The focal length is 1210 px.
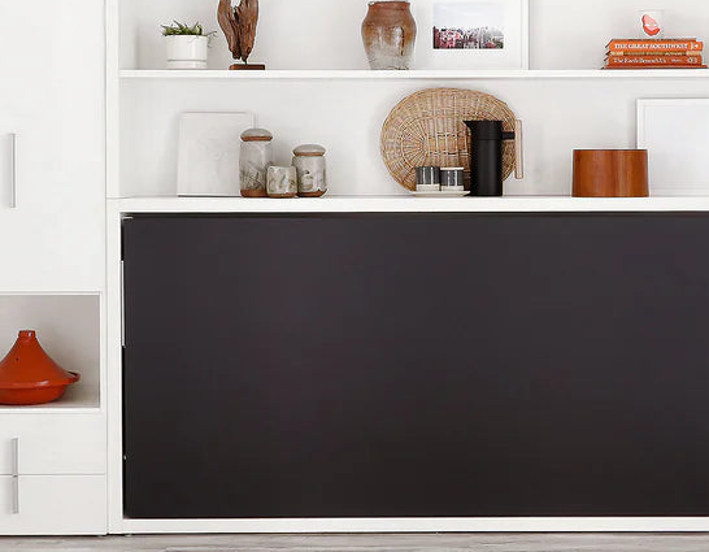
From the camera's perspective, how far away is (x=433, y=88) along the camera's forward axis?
3822mm

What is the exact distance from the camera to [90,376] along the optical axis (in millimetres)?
4053

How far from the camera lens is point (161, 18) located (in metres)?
3.91

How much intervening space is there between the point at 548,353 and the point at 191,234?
43.5 inches

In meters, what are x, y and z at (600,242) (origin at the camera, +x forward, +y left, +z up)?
(3.50, -0.72, 0.10)

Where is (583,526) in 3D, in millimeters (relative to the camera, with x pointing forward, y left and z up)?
(3581, -674, -734)

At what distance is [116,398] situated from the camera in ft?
12.1

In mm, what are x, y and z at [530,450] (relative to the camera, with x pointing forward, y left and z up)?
(3575, -517, -509)

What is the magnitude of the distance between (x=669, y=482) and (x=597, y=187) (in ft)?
2.91

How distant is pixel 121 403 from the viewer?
3.68m

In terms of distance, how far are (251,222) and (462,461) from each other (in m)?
0.94

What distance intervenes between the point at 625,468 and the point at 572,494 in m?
0.17

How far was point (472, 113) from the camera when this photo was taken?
3804mm

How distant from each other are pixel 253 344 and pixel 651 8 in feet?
5.36

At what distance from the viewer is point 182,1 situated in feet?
12.8

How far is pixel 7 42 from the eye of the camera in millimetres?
3581

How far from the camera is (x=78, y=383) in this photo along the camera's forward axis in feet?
13.4

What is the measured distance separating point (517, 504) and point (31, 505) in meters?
1.43
